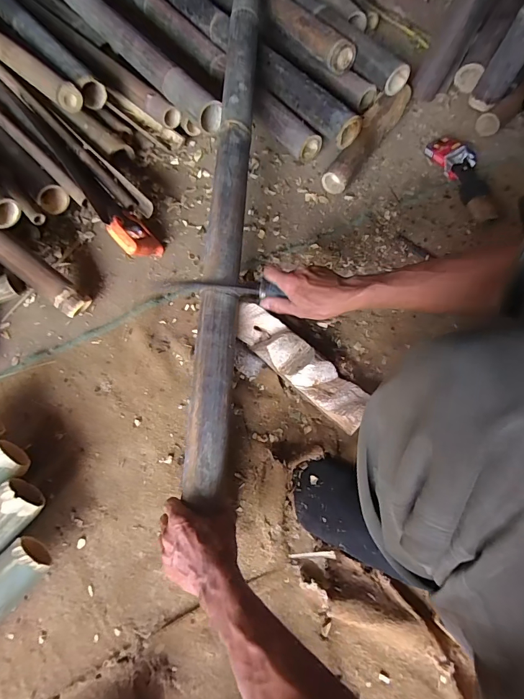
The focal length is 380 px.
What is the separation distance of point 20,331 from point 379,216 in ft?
2.507

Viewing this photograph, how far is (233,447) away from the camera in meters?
0.622

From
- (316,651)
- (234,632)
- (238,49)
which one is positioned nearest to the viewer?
(234,632)

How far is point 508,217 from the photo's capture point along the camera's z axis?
789mm

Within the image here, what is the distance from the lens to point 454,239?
80.0 cm

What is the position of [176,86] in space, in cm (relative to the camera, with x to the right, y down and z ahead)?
(-18.1, -55.8, 80.4)

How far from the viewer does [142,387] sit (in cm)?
67.4

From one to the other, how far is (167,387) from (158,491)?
0.174m

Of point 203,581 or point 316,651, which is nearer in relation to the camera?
point 203,581

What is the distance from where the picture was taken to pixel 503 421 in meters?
0.170

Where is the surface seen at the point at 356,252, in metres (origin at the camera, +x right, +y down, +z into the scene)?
(0.195, -0.201, 0.787)

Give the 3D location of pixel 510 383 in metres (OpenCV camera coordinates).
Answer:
(0.114, 0.016, 0.174)

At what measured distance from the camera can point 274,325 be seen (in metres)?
0.683

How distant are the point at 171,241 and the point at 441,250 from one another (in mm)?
568

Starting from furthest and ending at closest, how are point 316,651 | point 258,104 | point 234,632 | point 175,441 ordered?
point 258,104 > point 175,441 > point 316,651 > point 234,632

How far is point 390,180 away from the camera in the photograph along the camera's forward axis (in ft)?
2.857

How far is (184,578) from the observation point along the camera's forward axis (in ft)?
1.513

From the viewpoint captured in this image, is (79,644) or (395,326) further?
(395,326)

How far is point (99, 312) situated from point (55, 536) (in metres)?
0.393

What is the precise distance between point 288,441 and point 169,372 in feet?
0.801

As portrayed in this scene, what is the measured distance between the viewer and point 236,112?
0.747m

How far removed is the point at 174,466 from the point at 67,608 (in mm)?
235

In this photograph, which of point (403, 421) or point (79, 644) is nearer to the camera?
point (403, 421)
